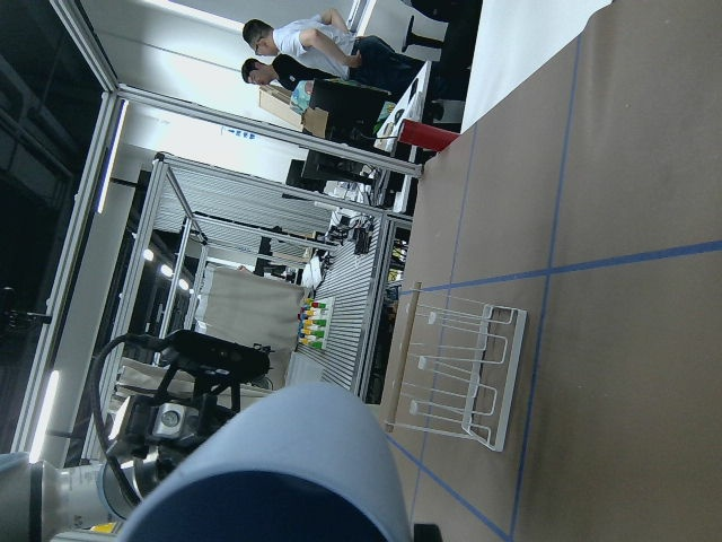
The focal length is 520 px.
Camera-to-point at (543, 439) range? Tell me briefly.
It's roughly 72.5 centimetres from the lens.
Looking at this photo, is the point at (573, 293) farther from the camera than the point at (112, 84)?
nope
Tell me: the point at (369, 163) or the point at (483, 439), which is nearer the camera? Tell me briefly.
The point at (483, 439) is the nearer one.
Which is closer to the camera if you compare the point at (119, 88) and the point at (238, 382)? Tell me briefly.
The point at (238, 382) is nearer.
